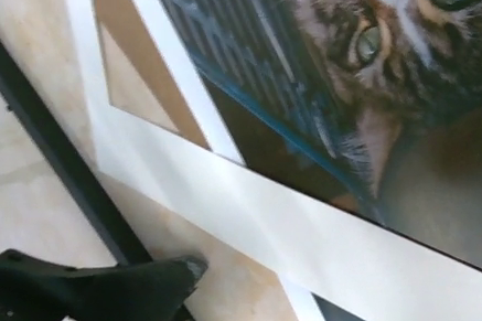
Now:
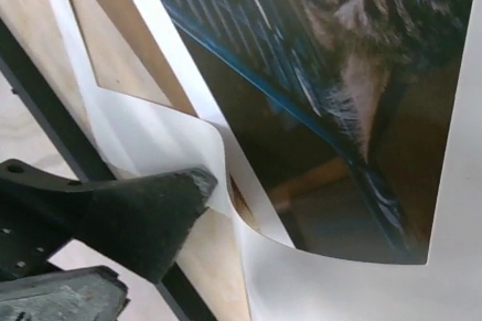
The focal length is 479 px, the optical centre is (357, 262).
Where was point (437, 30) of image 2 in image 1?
[444, 95]
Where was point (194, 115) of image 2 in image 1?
[207, 147]
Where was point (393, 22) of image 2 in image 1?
[407, 86]
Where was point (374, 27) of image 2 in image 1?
[390, 88]
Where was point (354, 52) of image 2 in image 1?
[371, 107]
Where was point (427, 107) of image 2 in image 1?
[432, 156]
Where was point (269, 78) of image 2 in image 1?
[288, 121]
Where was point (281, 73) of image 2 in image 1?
[301, 117]
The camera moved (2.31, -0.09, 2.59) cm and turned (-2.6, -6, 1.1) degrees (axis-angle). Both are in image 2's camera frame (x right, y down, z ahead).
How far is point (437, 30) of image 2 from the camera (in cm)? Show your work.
In image 1: (444, 95)
Lens distortion: small
Without the rotation = (444, 95) rotated by (2.6, 6, -1.1) degrees = (495, 63)
Parallax in x = 495 - 437 = 58 px
Pixels from centre = 495 - 357 = 138 px
Depth = (focal length × move right - pixels from centre × move ahead) / parallax = (479 × 2.31 - 138 × 2.59) / 58 = (1106.49 - 357.42) / 58 = 749.07 / 58 = 12.9 cm
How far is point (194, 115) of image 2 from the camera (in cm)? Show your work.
In image 1: (207, 147)
Lens distortion: small
Without the rotation = (207, 147) rotated by (2.6, 6, -1.1) degrees = (257, 130)
Parallax in x = 257 - 194 = 63 px
Pixels from centre = 257 - 357 = -100 px
Depth = (focal length × move right - pixels from centre × move ahead) / parallax = (479 × 2.31 - (-100) × 2.59) / 63 = (1106.49 - (-259)) / 63 = 1365.49 / 63 = 21.7 cm
